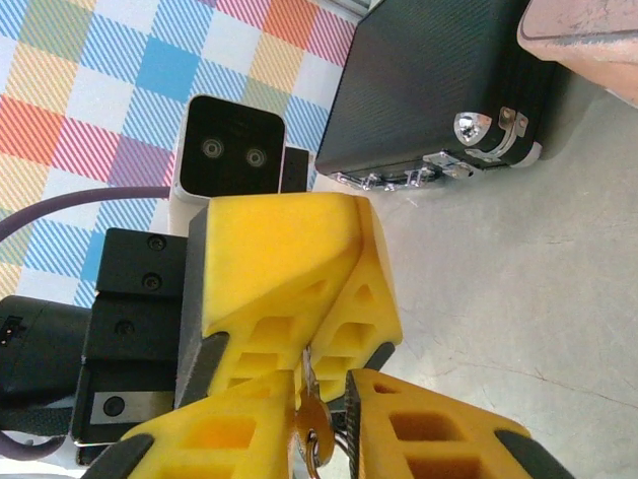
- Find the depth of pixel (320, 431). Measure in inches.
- 3.5 in.
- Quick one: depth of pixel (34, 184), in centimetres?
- 64.6 cm.
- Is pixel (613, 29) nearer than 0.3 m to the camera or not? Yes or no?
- Yes.
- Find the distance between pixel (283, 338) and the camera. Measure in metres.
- 0.090 m.
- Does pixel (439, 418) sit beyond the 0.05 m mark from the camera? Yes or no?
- Yes.
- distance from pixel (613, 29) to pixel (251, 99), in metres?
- 0.661 m.
